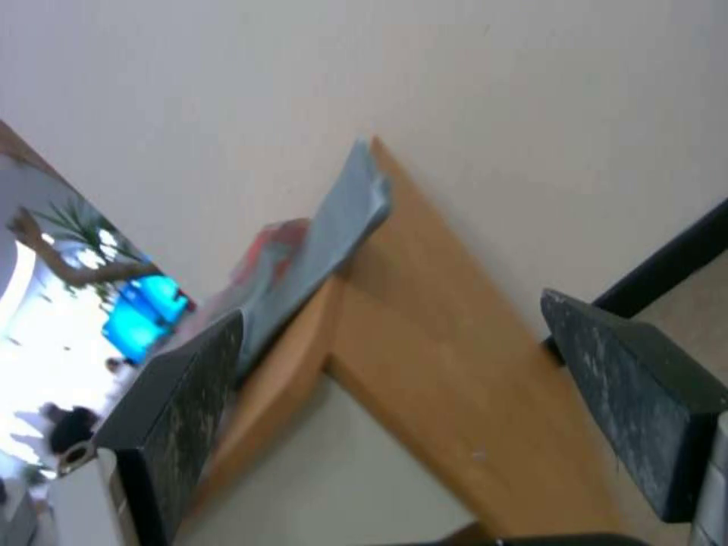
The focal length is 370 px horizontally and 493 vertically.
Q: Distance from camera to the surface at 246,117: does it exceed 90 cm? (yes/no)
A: no
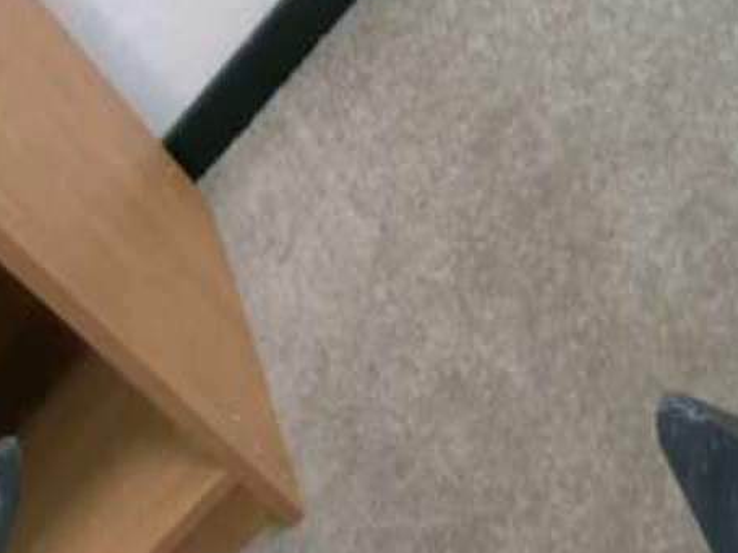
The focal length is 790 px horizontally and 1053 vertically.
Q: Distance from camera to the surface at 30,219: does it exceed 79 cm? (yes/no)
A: no
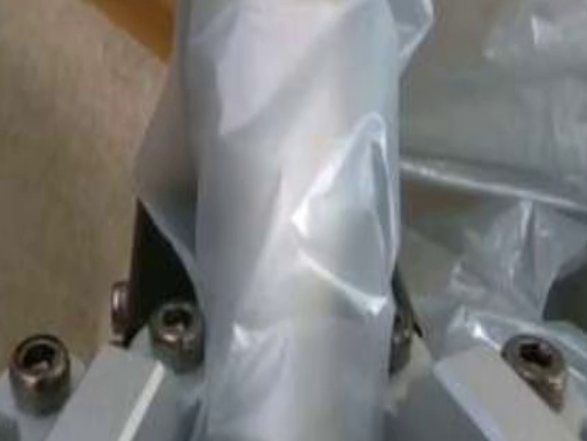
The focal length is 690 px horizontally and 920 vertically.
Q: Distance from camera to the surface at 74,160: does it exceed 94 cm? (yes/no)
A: no
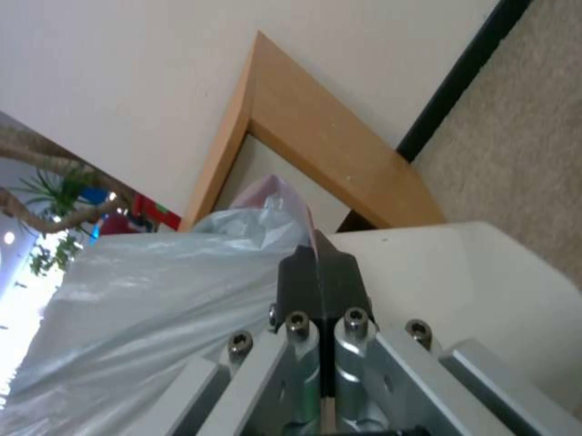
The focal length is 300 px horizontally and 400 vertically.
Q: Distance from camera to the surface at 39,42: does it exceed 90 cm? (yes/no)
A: no
